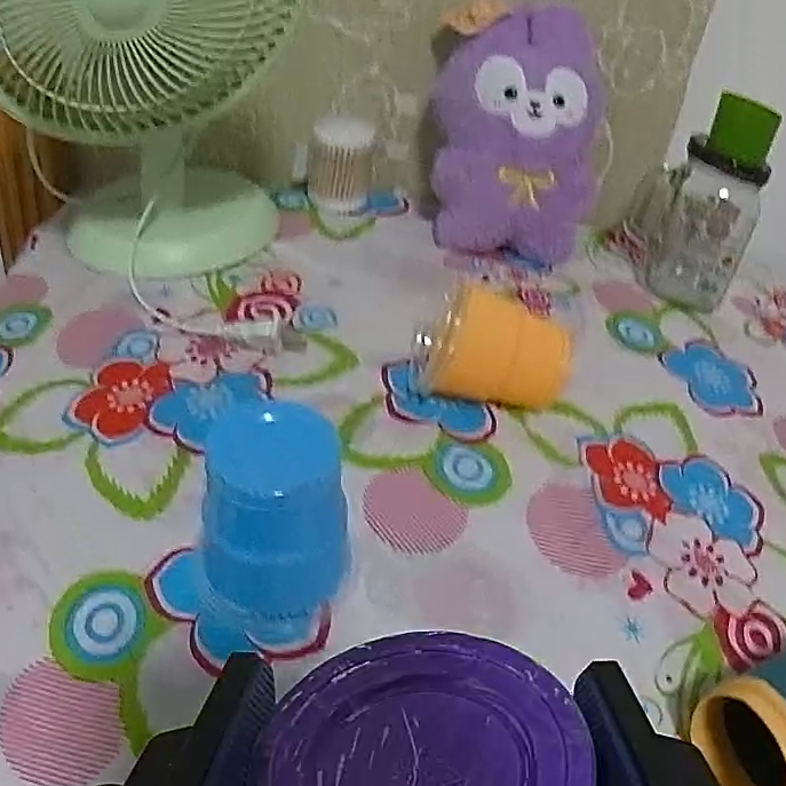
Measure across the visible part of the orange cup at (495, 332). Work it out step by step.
Actual size: about 7.2 cm
Edge pixels: (485, 404), (502, 284)
Apparent size = sqrt((502 - 485)^2 + (404 - 284)^2) = 121 px
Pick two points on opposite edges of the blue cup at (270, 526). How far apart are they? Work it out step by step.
Actual size: about 6.0 cm
Edge pixels: (201, 524), (347, 529)
Apparent size = sqrt((347 - 201)^2 + (529 - 524)^2) = 146 px
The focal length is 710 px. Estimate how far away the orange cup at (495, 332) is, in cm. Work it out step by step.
Distance from the camera = focal length * actual size / apparent size = 710 * 7.2 / 121 = 42.2 cm
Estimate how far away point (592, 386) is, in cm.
46.0
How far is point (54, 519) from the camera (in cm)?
31.9
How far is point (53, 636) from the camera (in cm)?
27.7
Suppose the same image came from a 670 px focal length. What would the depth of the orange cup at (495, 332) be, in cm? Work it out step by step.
Distance from the camera = focal length * actual size / apparent size = 670 * 7.2 / 121 = 39.9 cm
